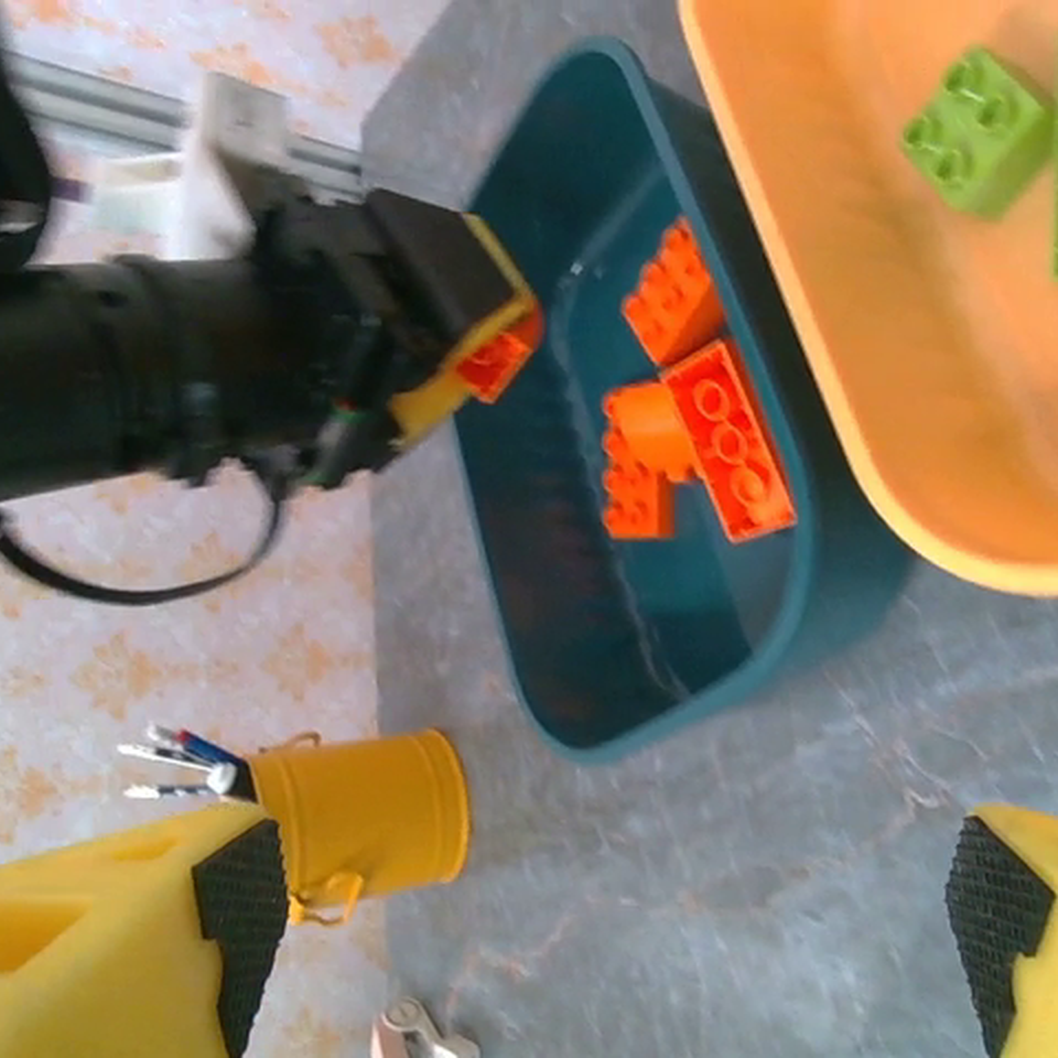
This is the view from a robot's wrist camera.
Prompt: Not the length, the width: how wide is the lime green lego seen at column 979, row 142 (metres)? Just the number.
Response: 0.035

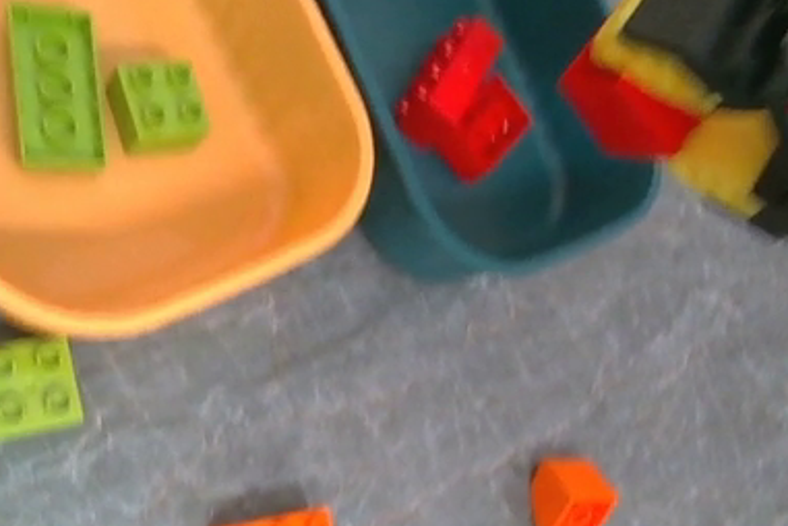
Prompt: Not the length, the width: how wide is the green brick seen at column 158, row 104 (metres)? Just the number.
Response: 0.036

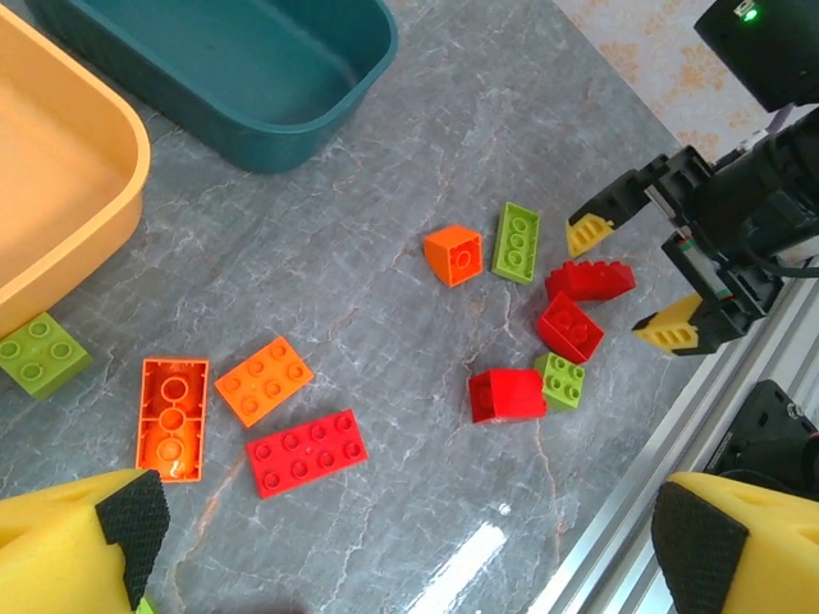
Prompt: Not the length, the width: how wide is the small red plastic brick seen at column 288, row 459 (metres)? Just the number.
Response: 0.030

